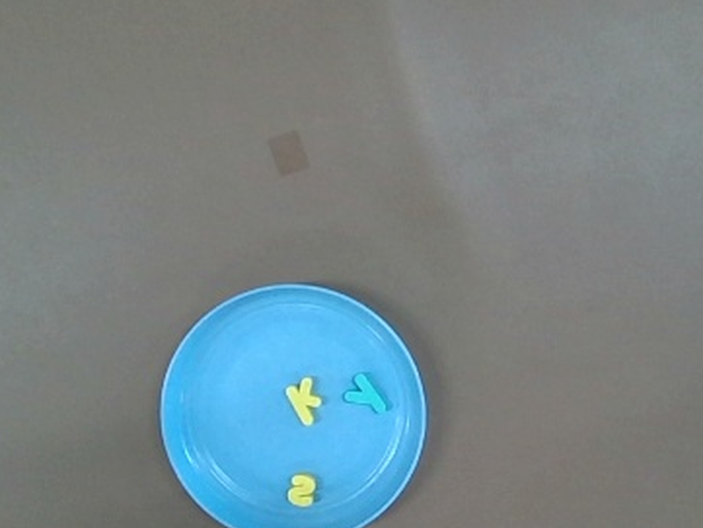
<question>I'd like to know the distance between the spot at pixel (4, 98) and the spot at pixel (289, 312). Measure in centimeters.</question>
<answer>As the crow flies, the spot at pixel (4, 98) to the spot at pixel (289, 312) is 26.8 cm.</answer>
<question>In the actual world, the spot at pixel (96, 507) is how far from the spot at pixel (546, 0)? Measure in centimeters.</question>
<answer>The distance of the spot at pixel (96, 507) from the spot at pixel (546, 0) is about 52.1 cm.</answer>
<question>What is the direct line distance between the spot at pixel (234, 246) and the spot at pixel (686, 275)? Measure in centimeters.</question>
<answer>Measured in 3D, the distance from the spot at pixel (234, 246) to the spot at pixel (686, 275) is 34.5 cm.</answer>
<question>What's the depth to the spot at pixel (686, 275)? Measure in centimeters.</question>
<answer>The spot at pixel (686, 275) is at a depth of 56.1 cm.</answer>
